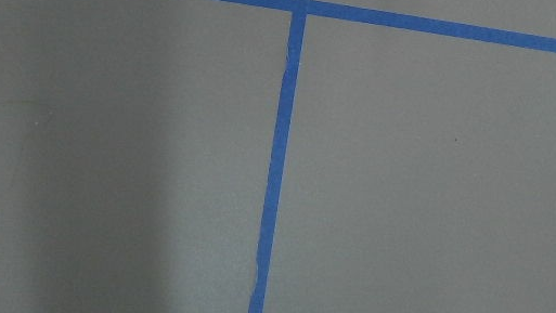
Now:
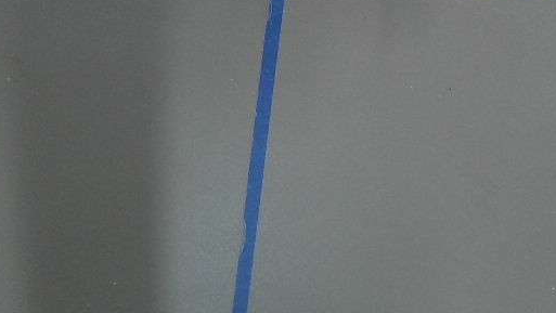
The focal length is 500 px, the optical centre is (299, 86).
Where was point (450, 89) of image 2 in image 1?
[456, 139]
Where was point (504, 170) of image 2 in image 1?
[506, 218]
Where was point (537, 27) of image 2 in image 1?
[539, 82]
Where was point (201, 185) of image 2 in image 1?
[215, 228]
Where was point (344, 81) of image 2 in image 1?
[355, 131]
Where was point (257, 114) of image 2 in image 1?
[271, 160]
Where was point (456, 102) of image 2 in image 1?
[462, 152]
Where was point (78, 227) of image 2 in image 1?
[96, 267]
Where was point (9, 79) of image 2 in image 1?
[36, 123]
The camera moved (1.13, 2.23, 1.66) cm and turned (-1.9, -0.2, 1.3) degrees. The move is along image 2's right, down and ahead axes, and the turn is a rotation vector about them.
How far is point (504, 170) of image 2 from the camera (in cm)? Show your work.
Same point in image 1: (506, 218)
Lens distortion: small
With the camera's turn undone = (506, 218) rotated by (1.9, 0.2, -1.3) degrees = (509, 196)
Parallax in y = 196 − 170 = 26 px
Pixels from centre = 196 − 86 = 110 px
Depth = (focal length × move down − pixels from centre × move ahead) / parallax = (500 × 2.23 − 110 × 1.66) / 26 = (1115 − 182.6) / 26 = 932.4 / 26 = 35.9 cm
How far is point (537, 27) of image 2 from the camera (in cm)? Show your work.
Same point in image 1: (539, 82)
Lens distortion: small
With the camera's turn undone = (539, 82) rotated by (1.9, 0.2, -1.3) degrees = (541, 60)
Parallax in y = 60 − 27 = 33 px
Pixels from centre = 60 − 86 = -26 px
Depth = (focal length × move down − pixels from centre × move ahead) / parallax = (500 × 2.23 − (-26) × 1.66) / 33 = (1115 − (-43.16)) / 33 = 1158.16 / 33 = 35.1 cm
